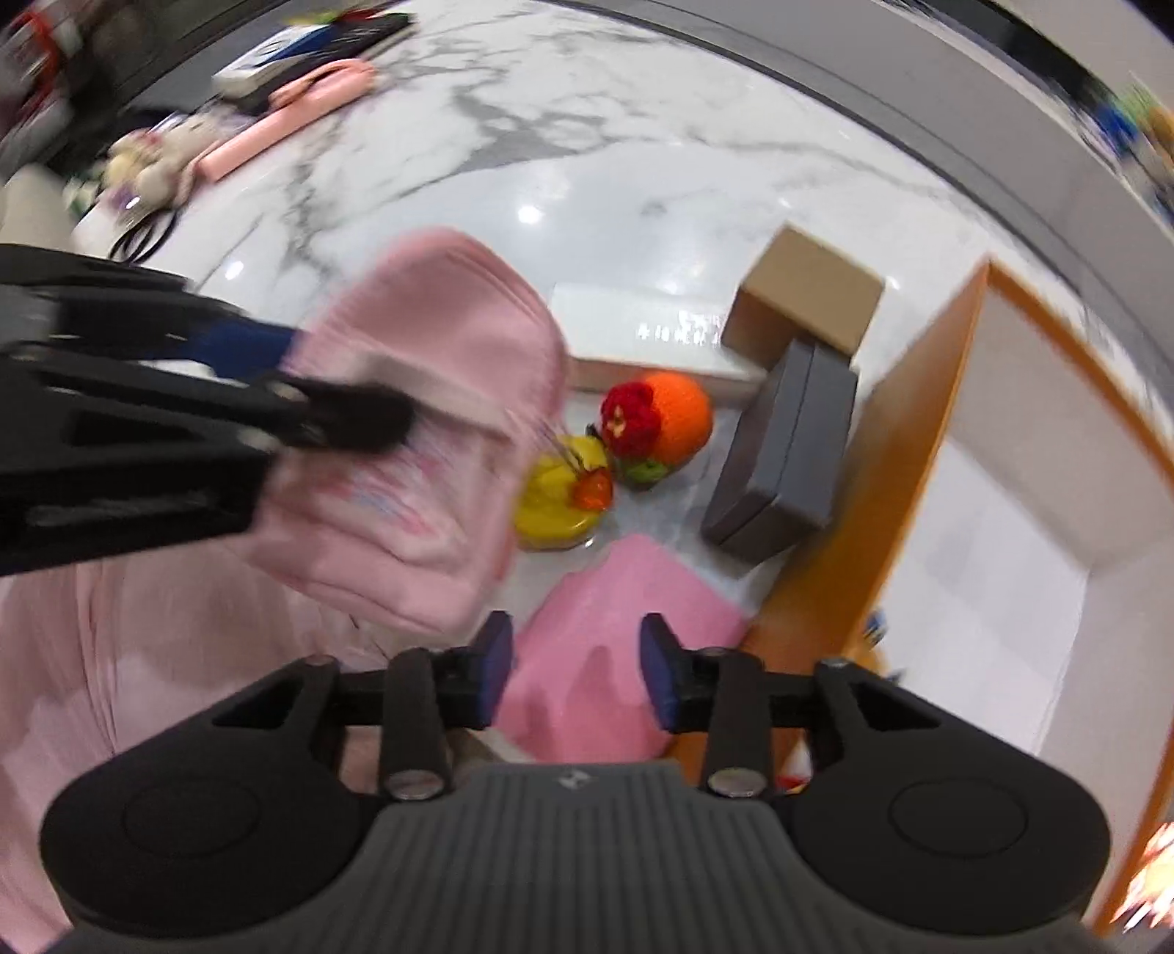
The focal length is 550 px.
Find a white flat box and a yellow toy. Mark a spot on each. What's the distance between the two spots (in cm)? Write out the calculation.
White flat box: at (646, 329), depth ≈ 25.4 cm
Yellow toy: at (560, 492), depth ≈ 23.2 cm
Offset across the image ≈ 8.7 cm
Depth offset = 25.4 - 23.2 = 2.2 cm
Distance = sqrt(offset across the image^2 + depth offset^2) = sqrt(8.7^2 + 2.2^2) = 9.0 cm
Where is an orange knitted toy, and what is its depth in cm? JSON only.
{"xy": [660, 425], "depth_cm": 22.4}
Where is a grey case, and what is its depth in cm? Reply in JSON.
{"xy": [788, 448], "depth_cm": 18.8}
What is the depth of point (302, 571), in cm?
13.4
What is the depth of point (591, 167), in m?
0.334
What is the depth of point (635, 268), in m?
0.301
